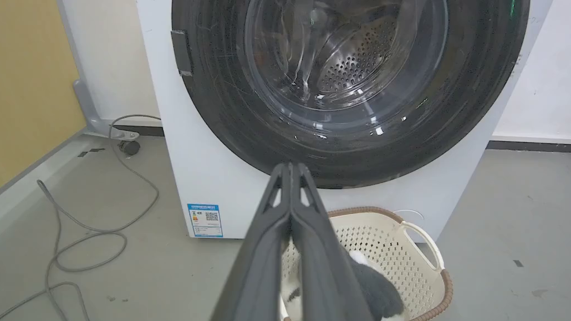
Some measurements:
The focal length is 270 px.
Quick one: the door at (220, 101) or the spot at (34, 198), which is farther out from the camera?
The spot at (34, 198)
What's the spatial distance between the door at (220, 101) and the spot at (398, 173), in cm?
33.8 cm
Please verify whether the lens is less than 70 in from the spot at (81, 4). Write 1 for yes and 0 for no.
1
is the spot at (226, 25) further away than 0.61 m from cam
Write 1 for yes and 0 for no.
0
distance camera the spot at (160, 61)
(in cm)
43.1 cm
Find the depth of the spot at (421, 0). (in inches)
15.5 in
